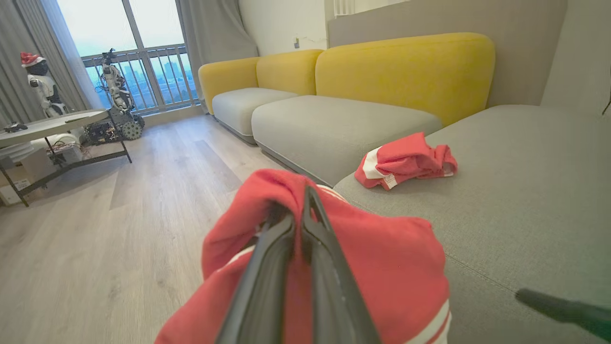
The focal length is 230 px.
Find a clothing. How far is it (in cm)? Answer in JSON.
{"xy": [404, 160], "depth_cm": 50.4}
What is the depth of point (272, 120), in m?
1.471
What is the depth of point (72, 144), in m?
2.229
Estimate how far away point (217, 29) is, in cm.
322.2
